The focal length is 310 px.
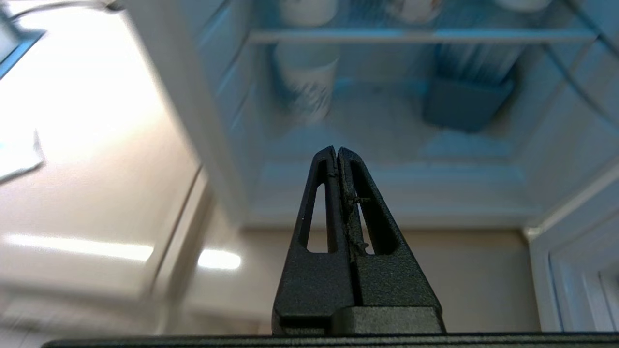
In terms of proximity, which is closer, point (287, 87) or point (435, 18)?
point (435, 18)

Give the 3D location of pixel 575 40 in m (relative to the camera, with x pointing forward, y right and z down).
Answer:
(0.256, 0.217, -0.110)

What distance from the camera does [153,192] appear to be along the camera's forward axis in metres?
0.424

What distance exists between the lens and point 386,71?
17.36 inches

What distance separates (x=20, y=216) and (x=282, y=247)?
34.9 cm

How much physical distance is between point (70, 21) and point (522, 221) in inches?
36.62

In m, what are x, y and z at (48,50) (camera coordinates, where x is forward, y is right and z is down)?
(0.635, -0.528, -0.251)

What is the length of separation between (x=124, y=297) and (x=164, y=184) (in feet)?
0.485

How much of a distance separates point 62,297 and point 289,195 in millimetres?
287

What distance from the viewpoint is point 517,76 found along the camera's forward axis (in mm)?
341

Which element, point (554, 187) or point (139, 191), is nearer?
point (554, 187)

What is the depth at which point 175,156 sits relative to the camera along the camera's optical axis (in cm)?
45.8

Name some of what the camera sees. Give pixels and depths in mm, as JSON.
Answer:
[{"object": "paper cup", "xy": [307, 81], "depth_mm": 364}]

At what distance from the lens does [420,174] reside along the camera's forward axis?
36.2 centimetres

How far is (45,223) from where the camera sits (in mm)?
403

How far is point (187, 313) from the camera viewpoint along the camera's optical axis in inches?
13.38

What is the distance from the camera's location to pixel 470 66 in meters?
0.339
